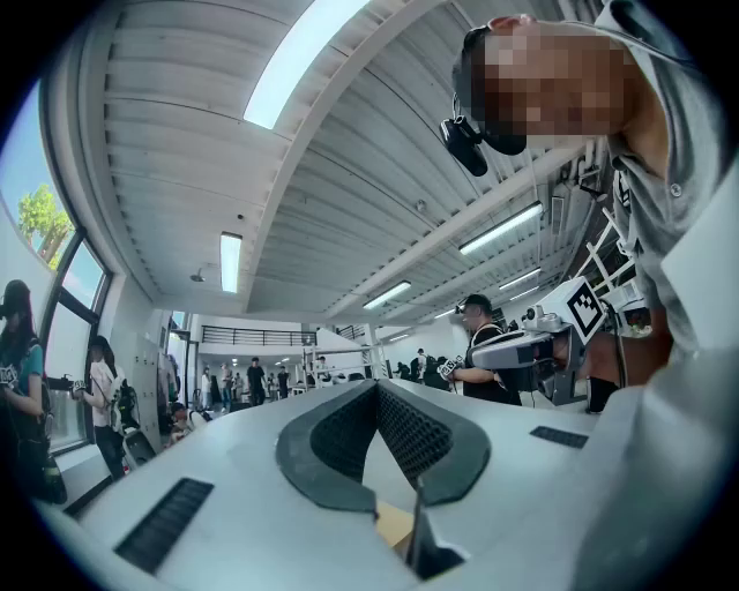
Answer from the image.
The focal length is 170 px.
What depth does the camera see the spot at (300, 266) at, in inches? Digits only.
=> 100.2
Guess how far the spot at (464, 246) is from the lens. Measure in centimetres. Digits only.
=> 221.1
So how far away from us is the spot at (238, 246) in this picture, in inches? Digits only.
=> 55.4
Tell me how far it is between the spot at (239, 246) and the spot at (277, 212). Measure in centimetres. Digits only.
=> 53.1
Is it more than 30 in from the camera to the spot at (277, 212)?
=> yes
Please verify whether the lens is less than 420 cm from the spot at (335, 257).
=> yes
